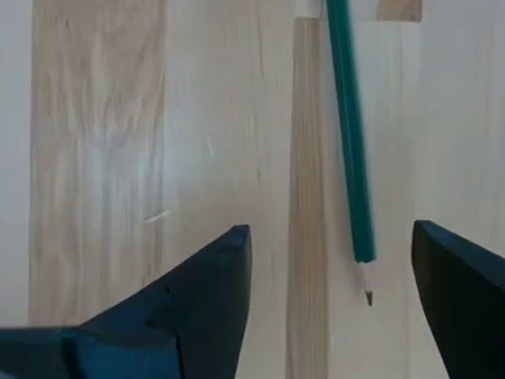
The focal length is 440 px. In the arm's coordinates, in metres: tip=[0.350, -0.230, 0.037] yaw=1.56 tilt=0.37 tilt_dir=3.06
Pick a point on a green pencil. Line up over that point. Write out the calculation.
Green pencil: pixel (353, 161)
Where the gripper would land: (315, 225)
Error right in the image ≈ 0.013 m
Error up in the image ≈ 0.023 m
Image right, in the arm's axes = (cos(yaw), sin(yaw)) = (cos(1.56), sin(1.56)) = (0.011, 1.000)
Image up, in the arm's axes = (-sin(yaw), cos(yaw)) = (-1.000, 0.011)
Move = error right × image right + error up × image up = 0.013 × (0.011, 1.000) + 0.023 × (-1.000, 0.011) = (-0.023, 0.013) m
Goal = tip + move = (0.350, -0.230) + (-0.023, 0.013) = (0.327, -0.217) m
Distance to move = √((-0.023)² + 0.013²) = 0.026 m
Already lined up (within 0.02 m)? 0.026 ≥ 0.02, so no
